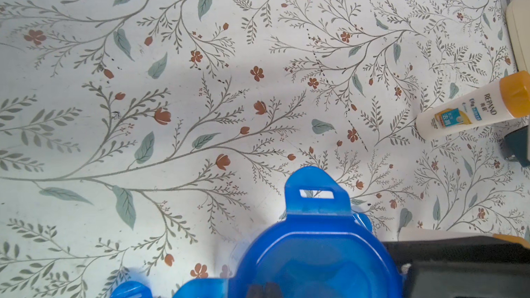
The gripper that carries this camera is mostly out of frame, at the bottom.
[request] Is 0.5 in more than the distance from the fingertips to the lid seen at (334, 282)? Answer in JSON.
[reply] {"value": false}
